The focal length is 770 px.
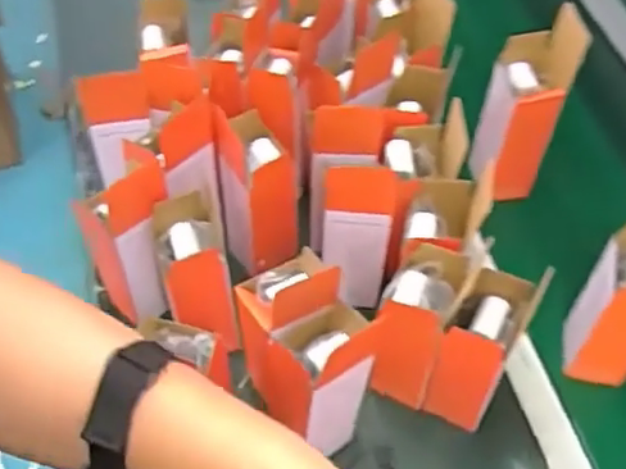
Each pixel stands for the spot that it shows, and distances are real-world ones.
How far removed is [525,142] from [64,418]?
0.621m

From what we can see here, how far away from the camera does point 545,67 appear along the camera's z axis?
2.686 feet

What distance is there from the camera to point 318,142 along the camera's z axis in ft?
2.407

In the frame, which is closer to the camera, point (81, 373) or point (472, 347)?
point (81, 373)

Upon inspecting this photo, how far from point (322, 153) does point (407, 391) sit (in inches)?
10.01

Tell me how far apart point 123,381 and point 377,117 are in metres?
0.405

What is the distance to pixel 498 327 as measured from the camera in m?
0.673

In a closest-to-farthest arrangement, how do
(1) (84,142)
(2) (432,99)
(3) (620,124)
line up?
1. (2) (432,99)
2. (1) (84,142)
3. (3) (620,124)

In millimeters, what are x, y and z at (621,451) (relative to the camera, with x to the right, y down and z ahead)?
(314, 221, 795)

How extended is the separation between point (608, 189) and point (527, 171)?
22.3 centimetres

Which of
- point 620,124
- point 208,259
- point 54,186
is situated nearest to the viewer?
point 208,259

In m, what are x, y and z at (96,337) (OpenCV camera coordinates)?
(-0.107, 0.051, 0.381)

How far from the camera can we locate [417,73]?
778 millimetres

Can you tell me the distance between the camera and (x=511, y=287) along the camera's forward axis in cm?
64.8

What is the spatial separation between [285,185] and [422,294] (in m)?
0.179

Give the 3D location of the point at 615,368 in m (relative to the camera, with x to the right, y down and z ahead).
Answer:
(0.305, 0.136, 0.790)

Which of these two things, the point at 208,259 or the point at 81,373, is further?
the point at 208,259

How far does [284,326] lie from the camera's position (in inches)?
25.24

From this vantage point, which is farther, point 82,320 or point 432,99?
point 432,99

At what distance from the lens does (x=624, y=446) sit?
2.611ft

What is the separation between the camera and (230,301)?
680 mm

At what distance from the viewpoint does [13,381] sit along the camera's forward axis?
372 mm

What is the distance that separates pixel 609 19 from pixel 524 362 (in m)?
0.640
